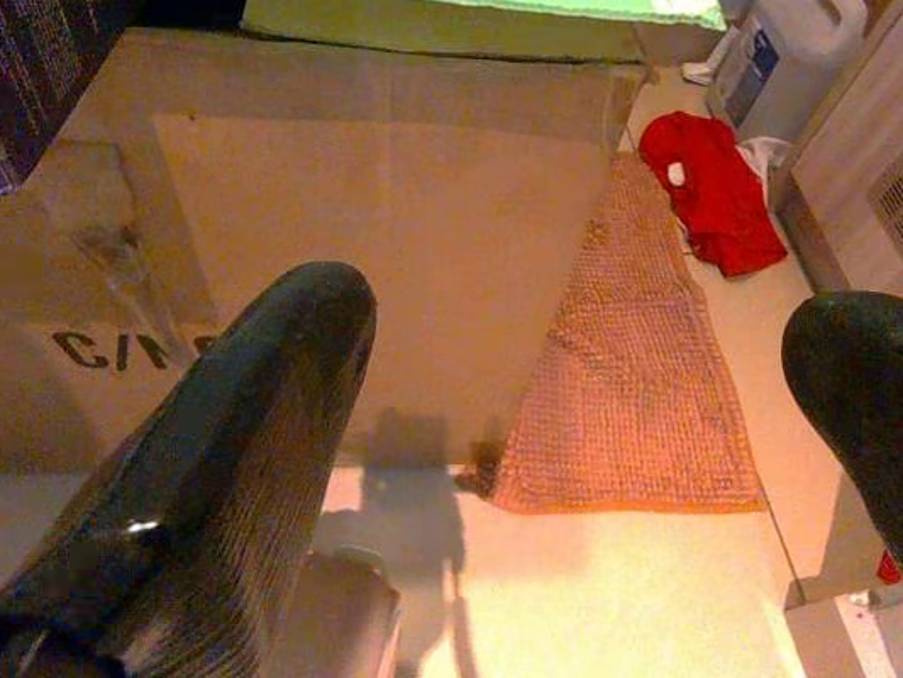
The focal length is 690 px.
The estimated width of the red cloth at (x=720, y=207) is 12 centimeters.
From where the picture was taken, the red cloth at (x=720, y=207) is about 88 centimeters away.
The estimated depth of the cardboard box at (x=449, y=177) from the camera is 32 centimeters.
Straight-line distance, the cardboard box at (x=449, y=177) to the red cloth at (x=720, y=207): 64 centimeters.
